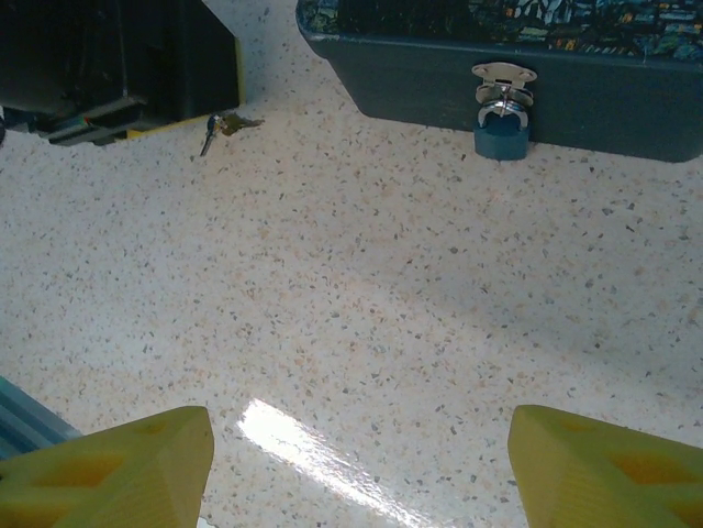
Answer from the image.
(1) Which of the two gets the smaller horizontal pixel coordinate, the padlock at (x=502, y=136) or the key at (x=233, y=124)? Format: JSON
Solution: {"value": "the key"}
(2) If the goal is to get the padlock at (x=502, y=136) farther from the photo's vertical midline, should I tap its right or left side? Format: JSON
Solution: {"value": "left"}
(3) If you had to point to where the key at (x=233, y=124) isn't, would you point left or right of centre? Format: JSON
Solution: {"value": "right"}
